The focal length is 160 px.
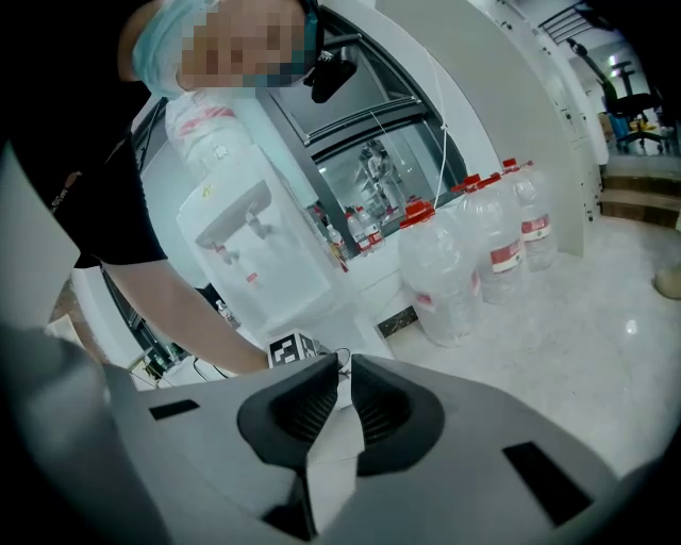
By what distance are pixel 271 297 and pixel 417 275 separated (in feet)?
1.440

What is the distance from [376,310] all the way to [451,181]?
1193 mm

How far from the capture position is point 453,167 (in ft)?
3.087

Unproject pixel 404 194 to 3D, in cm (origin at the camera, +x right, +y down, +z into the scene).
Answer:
(55.2, -69.9, 130.3)

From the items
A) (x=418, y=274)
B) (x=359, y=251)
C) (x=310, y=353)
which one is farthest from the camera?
(x=359, y=251)

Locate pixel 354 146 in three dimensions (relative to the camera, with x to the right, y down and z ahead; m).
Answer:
(0.083, -0.881, 0.954)

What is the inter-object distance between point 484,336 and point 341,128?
4.204 feet

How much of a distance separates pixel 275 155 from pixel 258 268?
844mm

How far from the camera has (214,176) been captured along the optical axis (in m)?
0.293

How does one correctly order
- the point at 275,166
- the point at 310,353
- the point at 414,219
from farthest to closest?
the point at 414,219 → the point at 275,166 → the point at 310,353

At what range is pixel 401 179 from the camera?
4.079 ft

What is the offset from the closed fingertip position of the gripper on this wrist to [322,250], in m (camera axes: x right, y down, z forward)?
(-0.039, -0.104, 0.261)

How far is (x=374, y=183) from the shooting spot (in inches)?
48.09

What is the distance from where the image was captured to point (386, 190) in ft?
4.133

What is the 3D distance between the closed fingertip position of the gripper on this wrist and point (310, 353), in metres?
0.164

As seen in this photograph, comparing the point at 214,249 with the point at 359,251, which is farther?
the point at 359,251

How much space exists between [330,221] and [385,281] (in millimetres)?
467

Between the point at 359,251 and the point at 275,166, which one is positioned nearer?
the point at 275,166

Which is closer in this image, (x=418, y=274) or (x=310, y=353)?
(x=310, y=353)

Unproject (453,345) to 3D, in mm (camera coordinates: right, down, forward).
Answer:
(417, 275, 506)

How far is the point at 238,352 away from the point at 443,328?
61.9 centimetres

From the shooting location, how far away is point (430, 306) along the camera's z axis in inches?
20.35

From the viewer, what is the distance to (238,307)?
1.333 feet

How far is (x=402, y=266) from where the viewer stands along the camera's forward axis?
55.4 centimetres

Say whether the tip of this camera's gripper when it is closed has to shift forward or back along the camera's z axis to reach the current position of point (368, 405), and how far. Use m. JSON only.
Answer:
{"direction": "back", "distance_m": 0.024}

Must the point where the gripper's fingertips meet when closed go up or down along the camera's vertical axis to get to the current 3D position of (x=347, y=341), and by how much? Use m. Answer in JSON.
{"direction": "down", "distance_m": 0.162}

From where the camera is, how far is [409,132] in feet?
3.357
